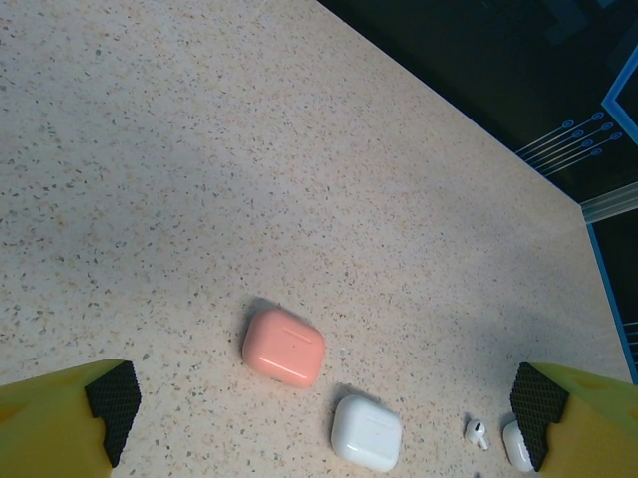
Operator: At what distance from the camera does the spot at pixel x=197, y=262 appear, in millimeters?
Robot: about 268 millimeters
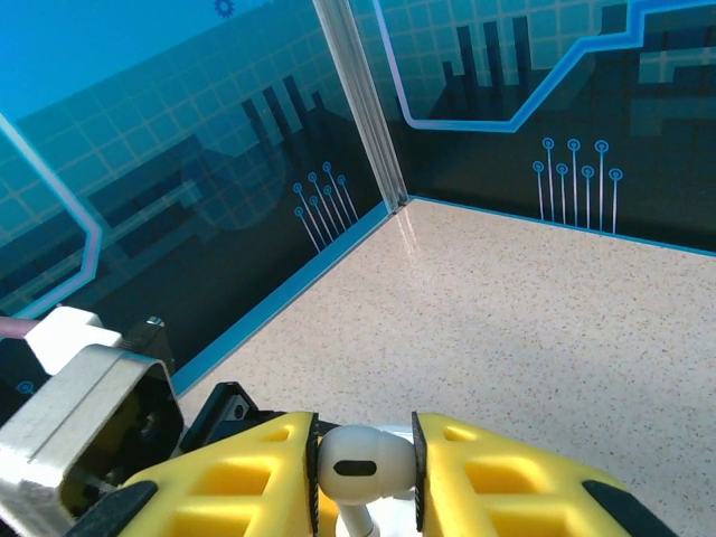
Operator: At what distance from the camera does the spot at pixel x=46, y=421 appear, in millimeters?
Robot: about 105 millimeters
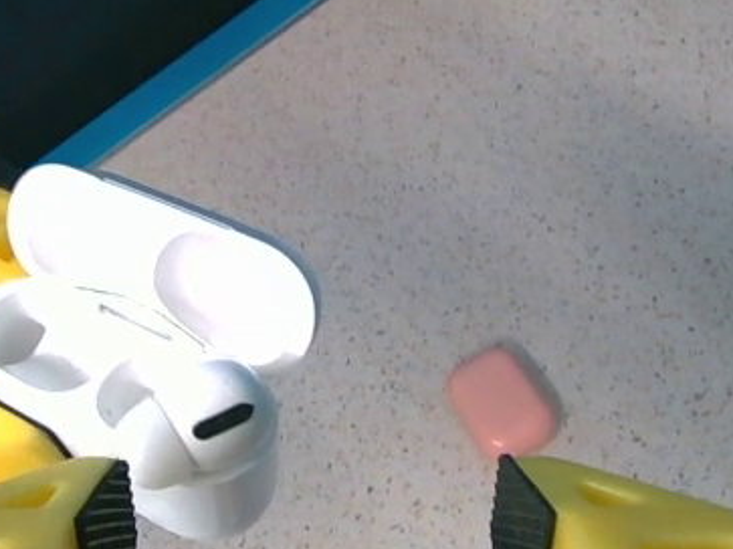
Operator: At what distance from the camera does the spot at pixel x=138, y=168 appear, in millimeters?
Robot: about 650 millimeters
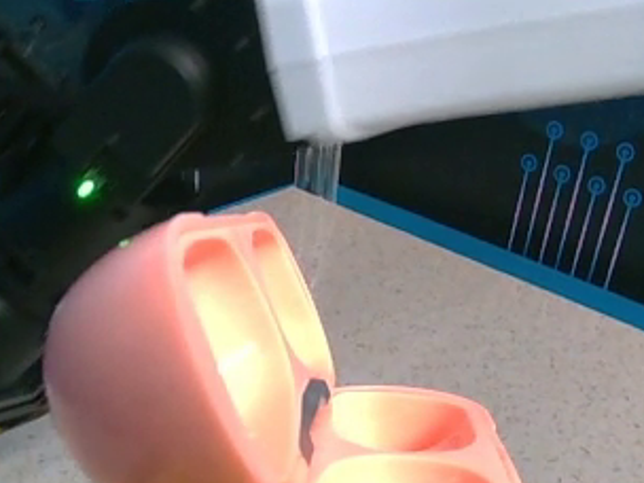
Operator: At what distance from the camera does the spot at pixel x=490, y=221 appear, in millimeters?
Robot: about 868 millimeters
